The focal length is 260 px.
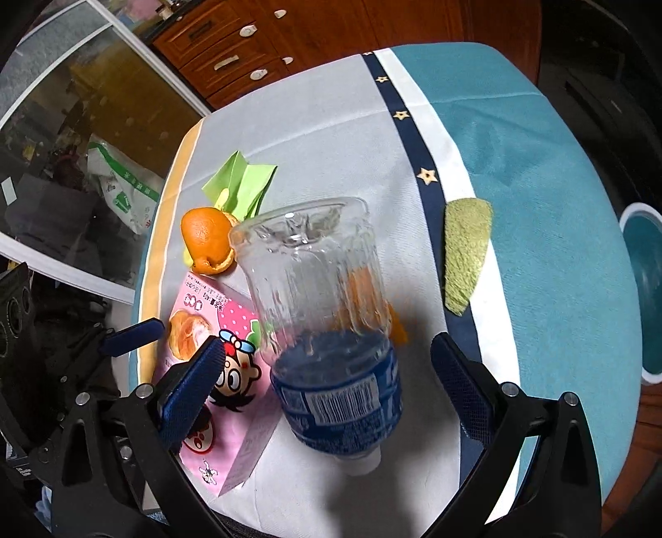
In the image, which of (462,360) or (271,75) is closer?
(462,360)

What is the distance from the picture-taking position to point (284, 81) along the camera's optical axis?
1.059 ft

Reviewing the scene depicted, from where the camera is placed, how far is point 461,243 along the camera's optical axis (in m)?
0.148

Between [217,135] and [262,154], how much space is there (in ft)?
0.462

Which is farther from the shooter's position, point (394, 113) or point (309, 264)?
point (394, 113)

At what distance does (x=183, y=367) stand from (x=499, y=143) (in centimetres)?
27.1

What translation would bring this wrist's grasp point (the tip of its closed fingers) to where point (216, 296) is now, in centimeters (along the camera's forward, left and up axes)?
(3.8, 8.0, 1.6)

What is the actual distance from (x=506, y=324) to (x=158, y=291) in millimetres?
357

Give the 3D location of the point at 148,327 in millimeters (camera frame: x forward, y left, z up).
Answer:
(157, 139, -47)

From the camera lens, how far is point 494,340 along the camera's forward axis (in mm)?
135

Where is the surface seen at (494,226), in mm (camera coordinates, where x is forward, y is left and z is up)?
(157, -122, 30)

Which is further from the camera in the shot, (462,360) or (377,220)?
(377,220)

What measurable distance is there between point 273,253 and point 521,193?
0.192 meters

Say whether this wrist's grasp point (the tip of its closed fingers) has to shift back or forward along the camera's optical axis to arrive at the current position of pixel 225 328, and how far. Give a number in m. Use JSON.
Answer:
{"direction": "forward", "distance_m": 0.026}

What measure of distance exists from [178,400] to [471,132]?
0.900ft

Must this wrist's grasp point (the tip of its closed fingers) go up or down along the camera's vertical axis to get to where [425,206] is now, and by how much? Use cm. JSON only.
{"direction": "up", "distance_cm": 8.3}

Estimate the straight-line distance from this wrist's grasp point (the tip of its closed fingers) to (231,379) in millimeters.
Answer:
72

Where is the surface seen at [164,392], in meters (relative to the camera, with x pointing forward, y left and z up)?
(0.061, 0.052, -0.040)

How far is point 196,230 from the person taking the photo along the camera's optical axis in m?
0.205

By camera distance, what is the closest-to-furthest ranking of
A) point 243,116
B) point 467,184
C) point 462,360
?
point 462,360
point 467,184
point 243,116

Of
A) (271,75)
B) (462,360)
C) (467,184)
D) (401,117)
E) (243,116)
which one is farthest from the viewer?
(271,75)

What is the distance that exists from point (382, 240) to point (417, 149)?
94 millimetres

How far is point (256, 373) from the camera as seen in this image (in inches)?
5.46

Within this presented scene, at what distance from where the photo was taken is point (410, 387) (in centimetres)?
14.6

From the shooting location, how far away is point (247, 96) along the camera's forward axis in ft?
1.144

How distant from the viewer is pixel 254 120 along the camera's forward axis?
308 millimetres

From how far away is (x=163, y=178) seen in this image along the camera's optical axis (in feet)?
2.832
